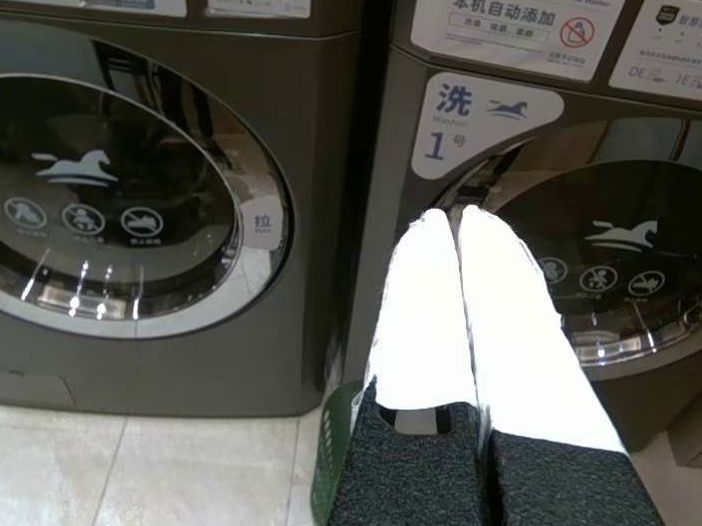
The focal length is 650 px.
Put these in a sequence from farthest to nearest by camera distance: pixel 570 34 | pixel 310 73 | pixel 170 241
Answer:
pixel 170 241 > pixel 310 73 > pixel 570 34

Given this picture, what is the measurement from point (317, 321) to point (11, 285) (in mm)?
457

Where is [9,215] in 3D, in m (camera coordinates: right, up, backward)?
(-0.449, 0.063, -0.908)

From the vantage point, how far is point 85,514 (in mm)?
1201

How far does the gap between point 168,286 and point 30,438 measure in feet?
1.647

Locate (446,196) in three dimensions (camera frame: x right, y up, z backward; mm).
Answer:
(118, 82, -805)

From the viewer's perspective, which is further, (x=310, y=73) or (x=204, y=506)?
(x=204, y=506)

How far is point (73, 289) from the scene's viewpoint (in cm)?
102.5

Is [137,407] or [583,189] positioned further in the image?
[137,407]

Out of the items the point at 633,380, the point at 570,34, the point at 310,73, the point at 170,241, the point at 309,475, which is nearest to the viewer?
the point at 570,34

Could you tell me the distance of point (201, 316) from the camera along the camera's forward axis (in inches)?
41.31

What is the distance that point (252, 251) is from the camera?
37.13 inches

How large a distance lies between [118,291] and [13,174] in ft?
0.809

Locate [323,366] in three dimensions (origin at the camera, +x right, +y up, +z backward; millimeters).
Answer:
(-51, -205, -1316)

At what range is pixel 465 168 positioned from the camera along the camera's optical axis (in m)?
0.778

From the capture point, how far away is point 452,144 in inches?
29.64

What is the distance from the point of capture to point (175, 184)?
862 mm

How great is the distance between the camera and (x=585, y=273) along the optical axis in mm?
925

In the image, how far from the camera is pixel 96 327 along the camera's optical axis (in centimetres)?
106.7

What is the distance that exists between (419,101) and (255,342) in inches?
21.92

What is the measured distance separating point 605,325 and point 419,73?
55.0 cm

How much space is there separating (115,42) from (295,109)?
19.6 cm
